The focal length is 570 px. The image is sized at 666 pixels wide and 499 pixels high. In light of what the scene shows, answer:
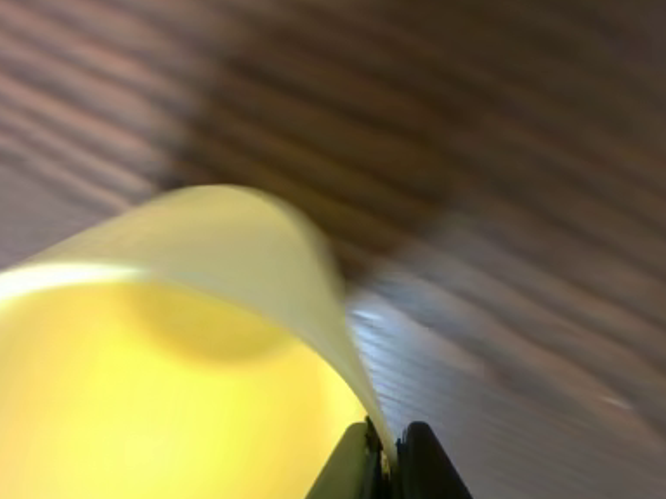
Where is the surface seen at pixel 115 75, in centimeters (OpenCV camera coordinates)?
(-6.0, -4.8, 16.0)

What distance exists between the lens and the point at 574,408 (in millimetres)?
164

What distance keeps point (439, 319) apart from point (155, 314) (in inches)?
3.19

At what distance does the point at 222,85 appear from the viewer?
157 mm

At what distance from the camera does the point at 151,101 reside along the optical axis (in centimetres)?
16.0

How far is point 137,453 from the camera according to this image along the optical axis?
0.136 meters

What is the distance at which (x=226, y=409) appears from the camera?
0.504 ft

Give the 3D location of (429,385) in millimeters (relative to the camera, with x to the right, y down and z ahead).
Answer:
(29, 41, 169)

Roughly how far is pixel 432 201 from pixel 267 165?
0.155 ft

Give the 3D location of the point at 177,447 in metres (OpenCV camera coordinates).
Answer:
(-0.038, 0.049, 0.141)

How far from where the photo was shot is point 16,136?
16.7 centimetres

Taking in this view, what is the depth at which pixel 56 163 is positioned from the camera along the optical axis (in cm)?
16.8

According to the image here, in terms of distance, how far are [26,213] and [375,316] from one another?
0.107 meters

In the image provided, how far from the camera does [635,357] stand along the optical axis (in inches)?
6.24

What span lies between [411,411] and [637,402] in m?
0.068

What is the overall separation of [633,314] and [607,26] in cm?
8.0

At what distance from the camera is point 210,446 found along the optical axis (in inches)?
5.68

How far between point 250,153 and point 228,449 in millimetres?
79
